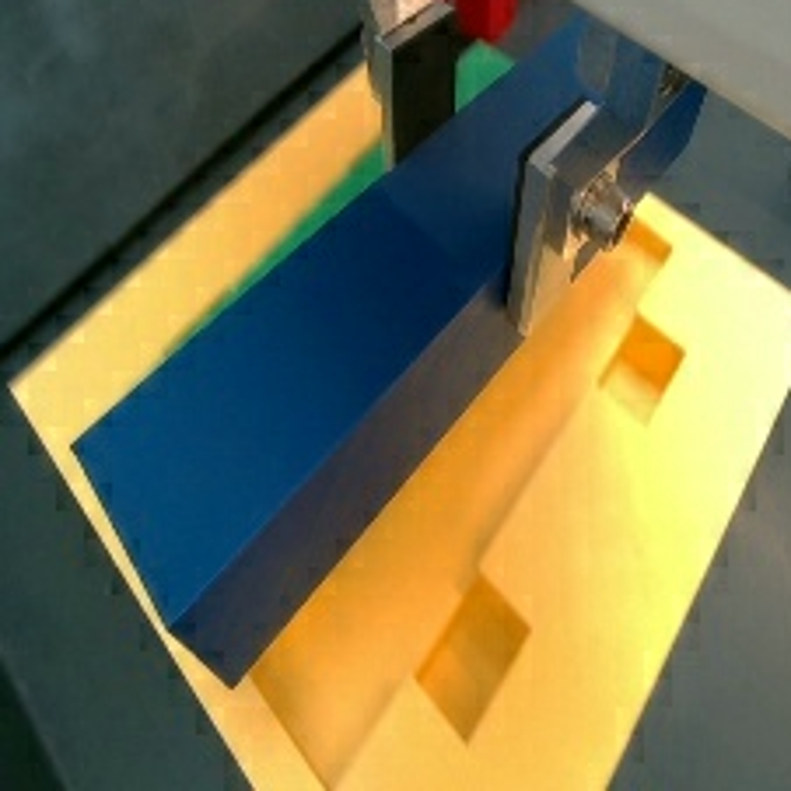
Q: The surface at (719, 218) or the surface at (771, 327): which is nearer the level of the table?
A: The surface at (719, 218).
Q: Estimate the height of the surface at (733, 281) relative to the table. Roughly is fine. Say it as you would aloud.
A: Five centimetres.
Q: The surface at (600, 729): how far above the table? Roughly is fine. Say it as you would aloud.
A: Five centimetres.
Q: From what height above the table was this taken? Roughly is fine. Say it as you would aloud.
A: Twenty-three centimetres.
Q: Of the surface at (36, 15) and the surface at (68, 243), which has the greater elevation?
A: The surface at (36, 15).
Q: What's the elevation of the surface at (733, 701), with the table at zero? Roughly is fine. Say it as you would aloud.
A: Zero centimetres.
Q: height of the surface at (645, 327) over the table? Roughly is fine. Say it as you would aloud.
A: Five centimetres.
